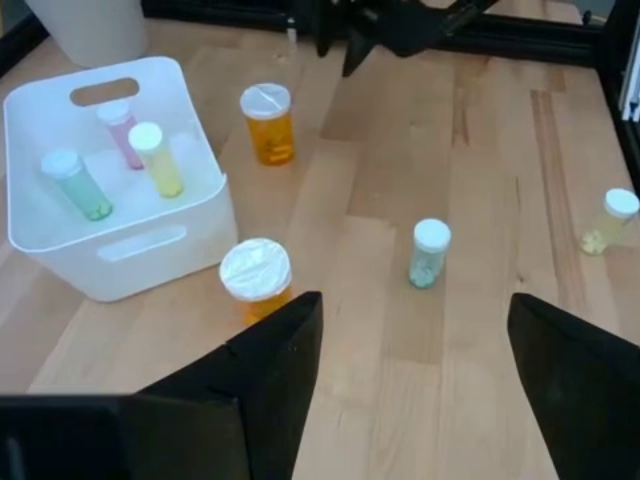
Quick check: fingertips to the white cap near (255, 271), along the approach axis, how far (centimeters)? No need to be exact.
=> Roughly 16 cm
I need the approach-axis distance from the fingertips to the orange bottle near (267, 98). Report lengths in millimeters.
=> Roughly 316 mm
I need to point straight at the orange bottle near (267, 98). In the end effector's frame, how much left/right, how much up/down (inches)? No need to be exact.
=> Left: 4 in and up: 2 in
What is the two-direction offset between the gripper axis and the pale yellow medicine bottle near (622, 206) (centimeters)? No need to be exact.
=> Right: 18 cm and down: 3 cm
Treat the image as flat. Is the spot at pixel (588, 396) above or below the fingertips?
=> Below
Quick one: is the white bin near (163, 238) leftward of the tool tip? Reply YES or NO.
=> YES
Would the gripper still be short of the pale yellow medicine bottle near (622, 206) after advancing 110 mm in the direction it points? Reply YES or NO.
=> YES
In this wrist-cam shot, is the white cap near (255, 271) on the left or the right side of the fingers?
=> Left
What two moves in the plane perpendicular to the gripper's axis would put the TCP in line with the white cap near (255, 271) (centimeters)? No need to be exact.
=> Left: 9 cm and down: 6 cm
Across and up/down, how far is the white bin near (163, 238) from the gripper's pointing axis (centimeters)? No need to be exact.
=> Left: 16 cm and down: 4 cm
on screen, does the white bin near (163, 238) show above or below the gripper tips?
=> Above
